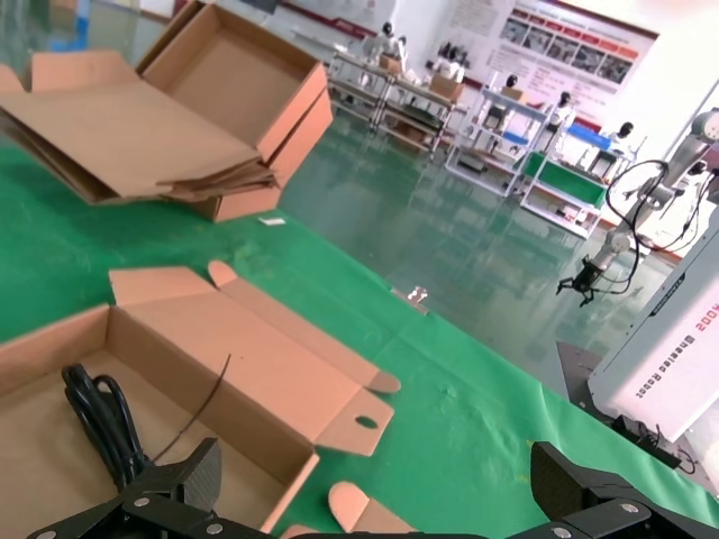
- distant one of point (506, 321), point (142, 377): Point (506, 321).
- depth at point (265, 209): 86.6 centimetres.
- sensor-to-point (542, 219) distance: 537.4 centimetres.
